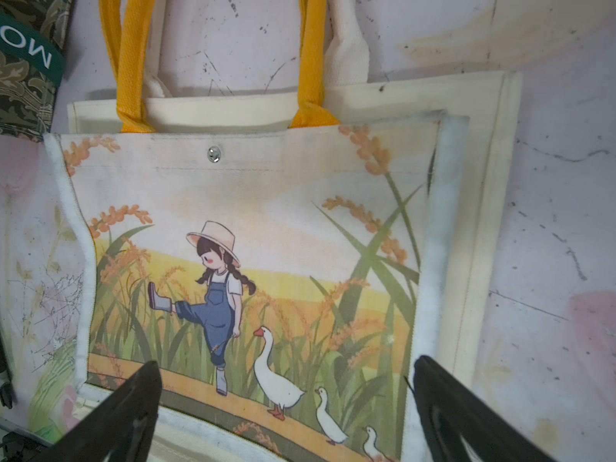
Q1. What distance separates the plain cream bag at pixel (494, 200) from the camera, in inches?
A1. It's about 6.3 in away.

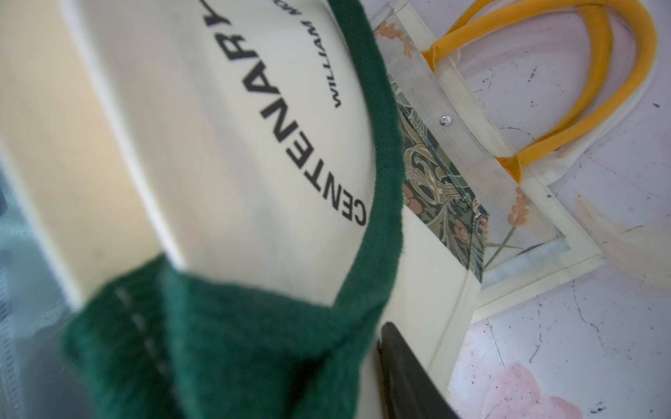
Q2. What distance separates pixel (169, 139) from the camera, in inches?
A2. It's about 1.9 in away.

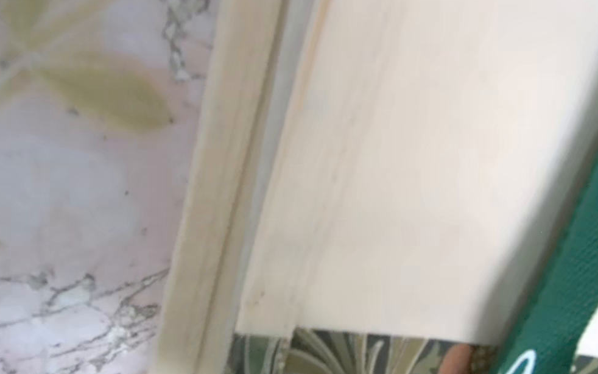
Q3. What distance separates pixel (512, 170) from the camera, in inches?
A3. It's about 3.5 in away.

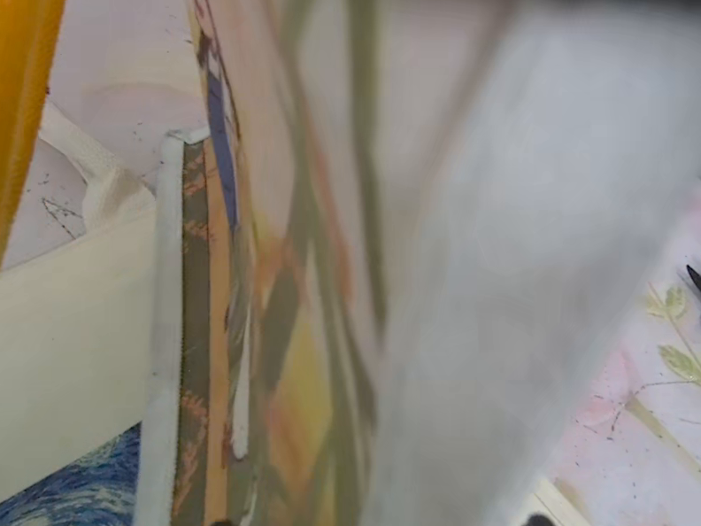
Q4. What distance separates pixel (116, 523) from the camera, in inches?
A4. It's about 9.7 in away.

